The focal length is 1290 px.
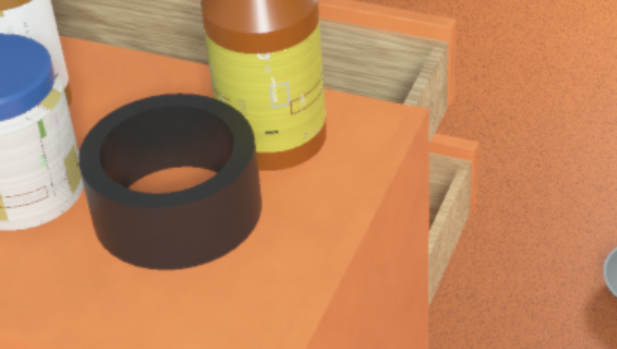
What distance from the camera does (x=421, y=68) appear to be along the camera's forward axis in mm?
934

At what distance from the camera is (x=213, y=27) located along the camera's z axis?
2.394 feet

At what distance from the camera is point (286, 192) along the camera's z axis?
0.770 metres

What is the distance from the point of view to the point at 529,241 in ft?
4.454

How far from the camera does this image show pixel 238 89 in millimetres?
748

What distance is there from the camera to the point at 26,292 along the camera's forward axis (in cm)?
72.1

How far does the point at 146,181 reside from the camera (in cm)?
78.4

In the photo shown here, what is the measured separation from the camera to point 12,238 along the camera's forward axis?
29.69 inches
